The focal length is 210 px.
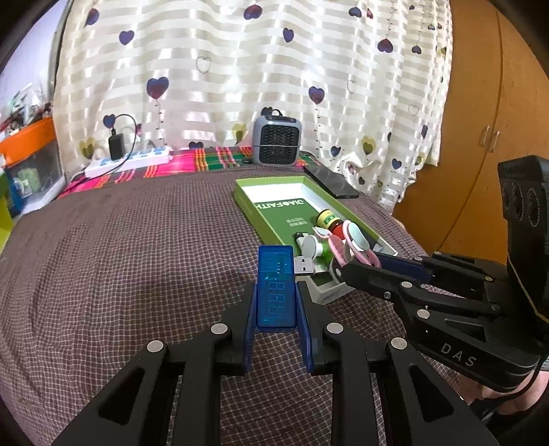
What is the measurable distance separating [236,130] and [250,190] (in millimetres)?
337

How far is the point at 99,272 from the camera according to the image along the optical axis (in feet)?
0.653

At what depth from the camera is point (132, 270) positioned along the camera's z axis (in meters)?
0.216

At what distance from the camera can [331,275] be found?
0.766 feet

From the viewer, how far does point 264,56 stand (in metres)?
0.443

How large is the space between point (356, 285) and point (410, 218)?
1.017 m

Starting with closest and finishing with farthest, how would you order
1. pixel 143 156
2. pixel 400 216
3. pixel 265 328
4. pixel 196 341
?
pixel 196 341
pixel 265 328
pixel 143 156
pixel 400 216

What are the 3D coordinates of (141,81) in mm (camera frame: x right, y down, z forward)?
(-361, -412, 377)

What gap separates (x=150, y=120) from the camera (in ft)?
1.517

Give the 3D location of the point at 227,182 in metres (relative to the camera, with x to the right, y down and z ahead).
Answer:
(-0.096, -0.105, 0.422)

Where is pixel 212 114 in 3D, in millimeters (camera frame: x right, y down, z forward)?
(-177, -344, 528)

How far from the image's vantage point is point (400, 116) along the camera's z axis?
659 mm

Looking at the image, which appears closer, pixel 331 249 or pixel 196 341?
pixel 196 341

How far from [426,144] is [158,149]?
1044mm

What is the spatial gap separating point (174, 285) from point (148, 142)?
1.661 ft

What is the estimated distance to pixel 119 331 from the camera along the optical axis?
153 millimetres

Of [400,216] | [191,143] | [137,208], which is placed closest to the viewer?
[137,208]

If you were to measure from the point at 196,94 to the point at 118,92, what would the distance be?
9.38 inches

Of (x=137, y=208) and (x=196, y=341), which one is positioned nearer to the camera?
(x=196, y=341)

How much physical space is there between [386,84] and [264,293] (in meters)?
0.818

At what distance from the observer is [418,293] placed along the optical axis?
0.299 ft

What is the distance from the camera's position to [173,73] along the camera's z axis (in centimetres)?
39.1
